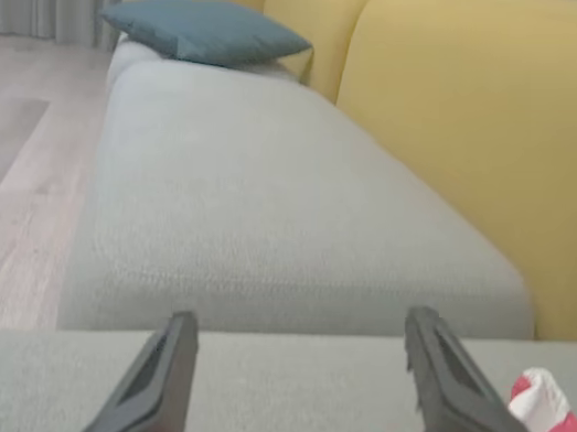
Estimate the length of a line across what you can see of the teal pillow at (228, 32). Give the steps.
Physical span ≈ 50.9 cm
Endpoints: (123, 32), (294, 32)
Span in the image = 294 − 123 = 171 px
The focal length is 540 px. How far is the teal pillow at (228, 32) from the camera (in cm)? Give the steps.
Distance = focal length × physical span ÷ span in the image = 540 × 50.9 ÷ 171 = 160.7 cm
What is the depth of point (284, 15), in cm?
208.8
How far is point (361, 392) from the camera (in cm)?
36.7
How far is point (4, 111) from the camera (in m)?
1.89
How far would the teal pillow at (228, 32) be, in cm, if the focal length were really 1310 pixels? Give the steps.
Distance = focal length × physical span ÷ span in the image = 1310 × 50.9 ÷ 171 = 389.9 cm
